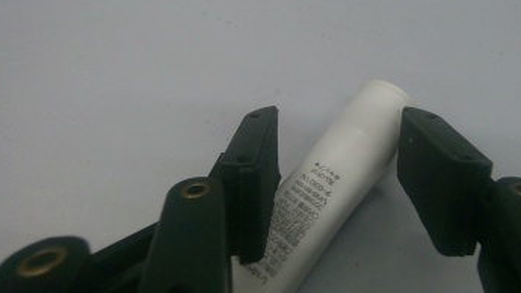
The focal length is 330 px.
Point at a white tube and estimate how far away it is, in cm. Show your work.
Position in the image: (339, 188)
Endpoints: (294, 172), (349, 214)
Size in the image = sqrt((349 - 294)^2 + (214 - 172)^2) = 69 px
Actual size: about 2.1 cm
Depth = focal length * actual size / size in the image = 330 * 2.1 / 69 = 10.0 cm
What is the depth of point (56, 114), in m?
0.139
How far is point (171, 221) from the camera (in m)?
0.057
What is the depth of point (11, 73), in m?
0.153
